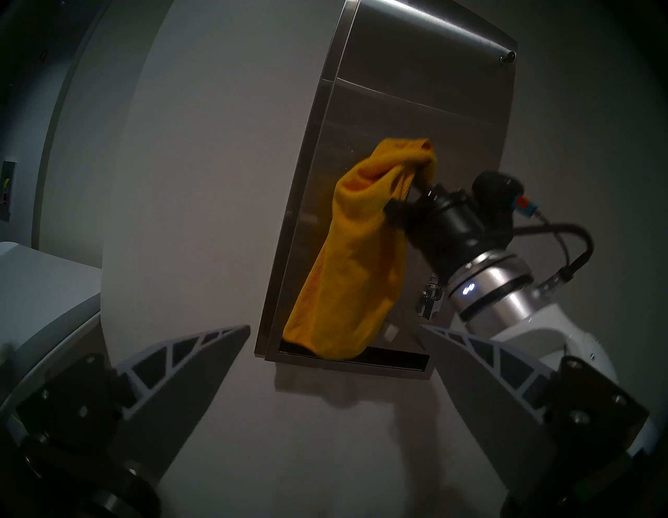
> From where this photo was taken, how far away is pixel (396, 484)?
55.2cm
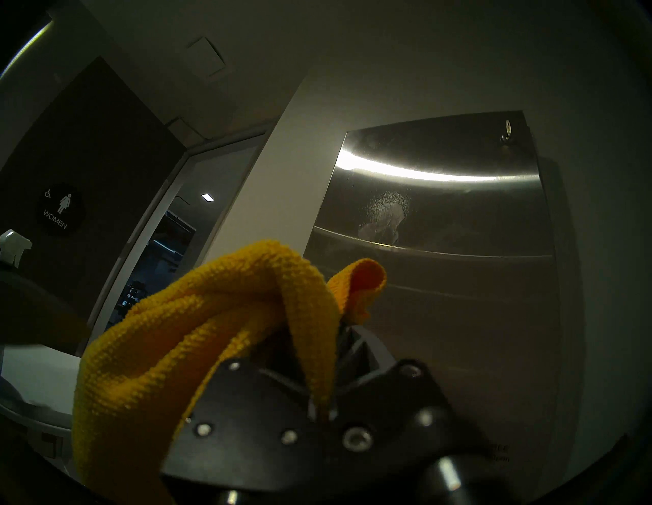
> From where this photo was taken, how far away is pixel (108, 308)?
140.6cm
